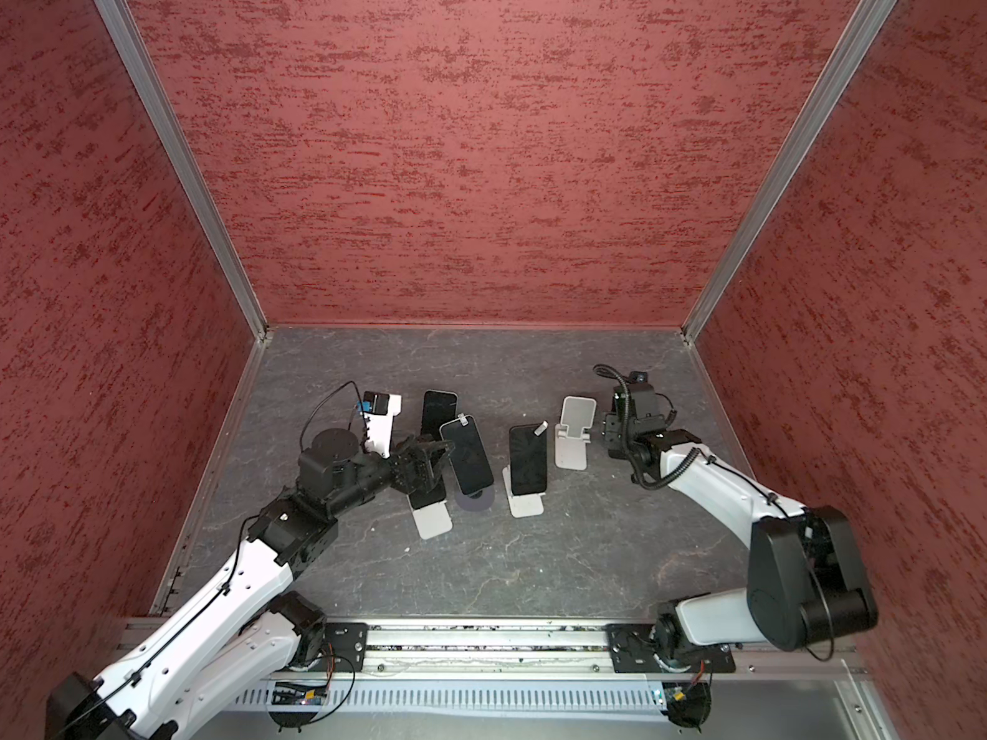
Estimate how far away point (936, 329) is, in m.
0.634
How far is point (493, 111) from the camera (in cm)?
82.6
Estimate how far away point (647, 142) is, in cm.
87.8
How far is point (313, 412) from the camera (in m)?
1.062
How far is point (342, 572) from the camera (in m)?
0.839
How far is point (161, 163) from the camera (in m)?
0.861
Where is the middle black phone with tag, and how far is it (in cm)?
(527, 445), 88.7 cm
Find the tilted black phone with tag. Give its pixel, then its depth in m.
(465, 443), 0.852 m
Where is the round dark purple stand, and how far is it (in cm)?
(479, 501), 92.6 cm
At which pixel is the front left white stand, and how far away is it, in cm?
(432, 519), 89.1 cm
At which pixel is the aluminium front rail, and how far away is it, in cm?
(397, 646), 76.7 cm
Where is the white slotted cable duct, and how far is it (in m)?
(345, 699), 0.703 m
